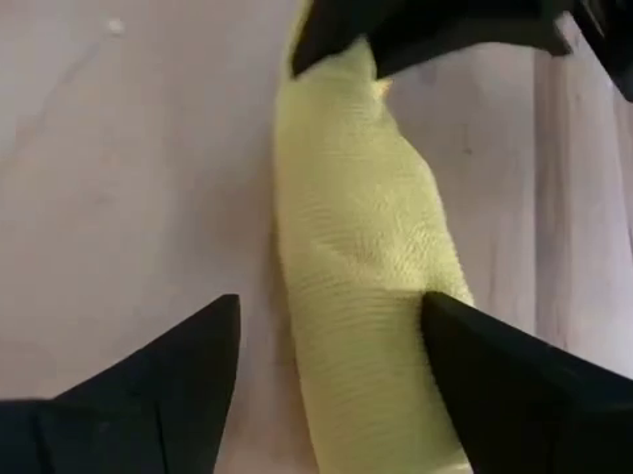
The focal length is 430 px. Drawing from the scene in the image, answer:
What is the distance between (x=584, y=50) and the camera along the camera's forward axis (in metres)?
0.23

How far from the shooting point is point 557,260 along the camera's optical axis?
166 mm

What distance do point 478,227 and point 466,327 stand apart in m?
0.09

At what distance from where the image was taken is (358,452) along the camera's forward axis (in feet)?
0.32

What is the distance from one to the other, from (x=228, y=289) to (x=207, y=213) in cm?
2.5

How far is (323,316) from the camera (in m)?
0.11

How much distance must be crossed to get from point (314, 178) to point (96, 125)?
7.6 cm

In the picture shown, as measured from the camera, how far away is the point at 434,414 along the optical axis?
0.10 m

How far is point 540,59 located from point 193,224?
0.631 feet

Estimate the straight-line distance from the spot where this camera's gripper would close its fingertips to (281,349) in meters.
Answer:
0.02

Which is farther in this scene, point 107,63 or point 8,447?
point 107,63

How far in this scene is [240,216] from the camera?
0.14m

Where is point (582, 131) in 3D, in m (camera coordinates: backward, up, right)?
(-0.203, 0.049, 0.122)

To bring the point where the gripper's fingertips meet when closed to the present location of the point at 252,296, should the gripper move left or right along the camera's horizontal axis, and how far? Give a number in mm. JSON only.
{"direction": "left", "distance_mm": 24}

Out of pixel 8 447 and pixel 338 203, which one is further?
pixel 338 203

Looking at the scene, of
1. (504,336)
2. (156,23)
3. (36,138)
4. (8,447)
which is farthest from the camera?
(156,23)

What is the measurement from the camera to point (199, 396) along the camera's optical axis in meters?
0.07

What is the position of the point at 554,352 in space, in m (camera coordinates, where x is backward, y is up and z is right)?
(-0.074, -0.020, 0.040)

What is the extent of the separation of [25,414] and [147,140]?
0.12m

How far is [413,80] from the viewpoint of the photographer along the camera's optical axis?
0.607 ft

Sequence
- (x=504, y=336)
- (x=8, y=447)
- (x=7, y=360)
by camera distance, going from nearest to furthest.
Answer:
1. (x=8, y=447)
2. (x=504, y=336)
3. (x=7, y=360)

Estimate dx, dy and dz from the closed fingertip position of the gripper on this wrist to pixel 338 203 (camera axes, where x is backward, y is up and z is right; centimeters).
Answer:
(-0.4, 2.8, 0.1)

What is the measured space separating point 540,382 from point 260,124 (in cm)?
12.1

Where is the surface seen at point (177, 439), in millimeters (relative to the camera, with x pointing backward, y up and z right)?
(-63, -31, -21)

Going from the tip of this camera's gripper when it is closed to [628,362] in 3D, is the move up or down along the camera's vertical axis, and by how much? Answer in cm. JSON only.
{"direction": "down", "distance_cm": 2.5}

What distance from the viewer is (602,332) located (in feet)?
0.52

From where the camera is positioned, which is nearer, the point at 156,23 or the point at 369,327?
the point at 369,327
